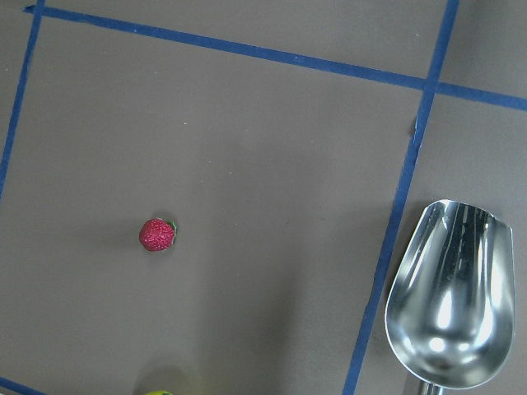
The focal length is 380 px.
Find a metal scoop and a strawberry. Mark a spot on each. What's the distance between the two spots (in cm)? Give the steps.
Metal scoop: at (449, 317), depth: about 31.3 cm
Strawberry: at (158, 234), depth: about 35.1 cm
Difference in the image plane: about 25.8 cm
Depth difference = 35.1 - 31.3 = 3.8 cm
Total distance = sqrt(difference in the image plane^2 + depth difference^2) = sqrt(25.8^2 + 3.8^2) = 26.1 cm
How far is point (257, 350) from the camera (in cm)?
36.2
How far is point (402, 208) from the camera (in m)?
0.339
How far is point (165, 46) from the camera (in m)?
0.374
